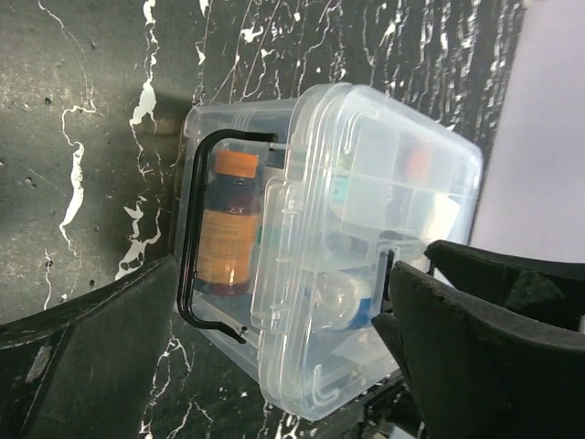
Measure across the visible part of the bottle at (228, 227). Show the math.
Actual size ~ 9.1 cm
Opposite edges: (219, 295), (240, 152)
Apparent size = sqrt((240 - 219)**2 + (295 - 152)**2) = 145 px
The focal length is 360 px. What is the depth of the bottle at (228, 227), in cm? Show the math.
Depth = focal length * actual size / apparent size = 360 * 9.1 / 145 = 22.6 cm
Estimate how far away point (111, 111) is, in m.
0.21
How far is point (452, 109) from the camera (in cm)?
54.5
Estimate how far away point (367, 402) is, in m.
0.55
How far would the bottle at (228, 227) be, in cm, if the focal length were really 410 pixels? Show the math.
Depth = focal length * actual size / apparent size = 410 * 9.1 / 145 = 25.7 cm
